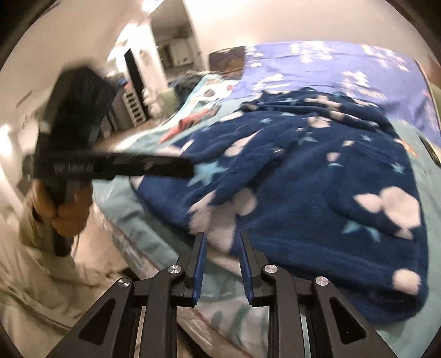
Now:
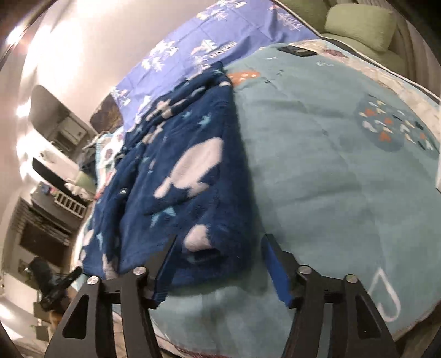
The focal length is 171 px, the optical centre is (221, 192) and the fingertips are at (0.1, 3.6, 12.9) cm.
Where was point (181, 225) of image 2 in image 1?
[388, 258]
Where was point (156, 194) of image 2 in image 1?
[360, 201]
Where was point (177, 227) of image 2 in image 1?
[380, 256]
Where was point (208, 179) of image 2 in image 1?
[414, 234]
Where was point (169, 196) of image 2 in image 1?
[379, 218]
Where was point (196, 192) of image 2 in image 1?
[402, 236]
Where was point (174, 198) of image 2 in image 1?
[385, 225]
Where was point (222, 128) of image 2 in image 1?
[417, 193]
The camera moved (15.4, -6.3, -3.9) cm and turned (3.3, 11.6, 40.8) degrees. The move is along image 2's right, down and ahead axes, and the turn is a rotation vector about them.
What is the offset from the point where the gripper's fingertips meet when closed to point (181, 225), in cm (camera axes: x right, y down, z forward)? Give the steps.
Match in image 1: (388, 258)
Lens distortion: too large to triangulate
Estimated depth ≈ 13.3 cm
Right of the camera ≈ -3.2 cm
Down from the camera ≈ 2.7 cm
From the fingertips = (right, down, depth) - fingertips = (-3.2, 2.7, 13.3) - (0.1, 3.6, 12.9) = (-3.3, -0.9, 0.4) cm
Between the fingers? maybe
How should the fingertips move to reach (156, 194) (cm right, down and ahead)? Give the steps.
Match in image 1: (360, 201)
Lens distortion: too large to triangulate
Estimated depth ≈ 17.2 cm
Right of the camera ≈ -6.8 cm
Down from the camera ≈ 0.1 cm
From the fingertips = (right, down, depth) - fingertips = (-6.8, 0.1, 17.2) - (0.1, 3.6, 12.9) = (-6.9, -3.5, 4.3) cm
Between the fingers? no
